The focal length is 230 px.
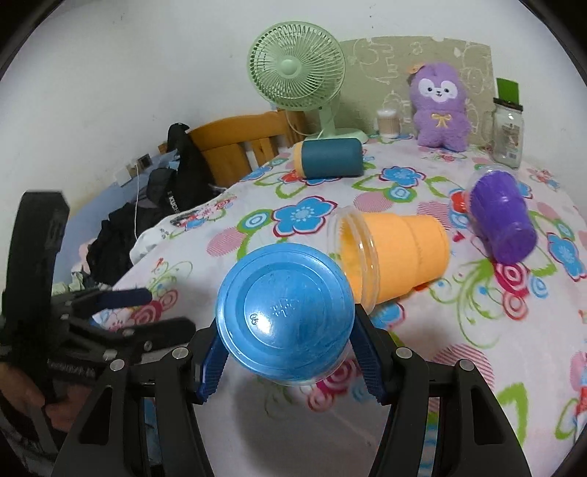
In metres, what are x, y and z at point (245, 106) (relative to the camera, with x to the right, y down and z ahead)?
(-0.170, -0.526, 0.687)

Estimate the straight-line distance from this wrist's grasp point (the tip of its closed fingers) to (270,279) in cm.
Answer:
5.0

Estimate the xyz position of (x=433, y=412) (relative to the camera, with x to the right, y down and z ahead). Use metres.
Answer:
(0.086, 0.098, 0.090)

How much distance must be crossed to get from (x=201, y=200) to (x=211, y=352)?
0.969m

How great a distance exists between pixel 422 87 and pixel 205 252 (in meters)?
0.543

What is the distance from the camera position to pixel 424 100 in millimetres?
345

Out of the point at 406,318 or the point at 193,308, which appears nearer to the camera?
the point at 406,318

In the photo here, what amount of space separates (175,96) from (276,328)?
1194mm

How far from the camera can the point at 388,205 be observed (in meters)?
0.261

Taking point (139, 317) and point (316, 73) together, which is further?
point (316, 73)

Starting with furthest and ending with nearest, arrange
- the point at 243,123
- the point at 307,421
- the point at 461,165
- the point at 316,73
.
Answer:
1. the point at 243,123
2. the point at 316,73
3. the point at 461,165
4. the point at 307,421

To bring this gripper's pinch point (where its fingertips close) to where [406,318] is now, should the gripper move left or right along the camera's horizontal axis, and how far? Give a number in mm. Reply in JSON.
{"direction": "right", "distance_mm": 84}

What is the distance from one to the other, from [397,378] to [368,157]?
0.426 m

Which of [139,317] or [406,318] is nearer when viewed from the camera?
[406,318]

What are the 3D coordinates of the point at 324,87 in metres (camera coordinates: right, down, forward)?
(0.065, -0.333, 0.369)

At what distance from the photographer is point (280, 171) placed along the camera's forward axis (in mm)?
448

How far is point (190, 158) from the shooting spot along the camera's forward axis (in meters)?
0.843

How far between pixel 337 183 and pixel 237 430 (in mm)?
338

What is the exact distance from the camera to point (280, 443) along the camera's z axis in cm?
10.2

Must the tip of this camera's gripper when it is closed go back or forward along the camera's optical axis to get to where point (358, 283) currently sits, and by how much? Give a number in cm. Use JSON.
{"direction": "forward", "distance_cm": 2.6}

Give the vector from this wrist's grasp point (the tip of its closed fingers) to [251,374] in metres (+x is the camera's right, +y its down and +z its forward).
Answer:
(-0.031, 0.053, 0.016)

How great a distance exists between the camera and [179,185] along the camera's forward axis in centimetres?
83.3

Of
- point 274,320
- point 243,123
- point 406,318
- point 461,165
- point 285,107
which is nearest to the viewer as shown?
point 274,320

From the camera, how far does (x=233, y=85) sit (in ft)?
2.092

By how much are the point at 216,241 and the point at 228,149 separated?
2.268 ft

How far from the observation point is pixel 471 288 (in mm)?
144

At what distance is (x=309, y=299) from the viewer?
8.4cm
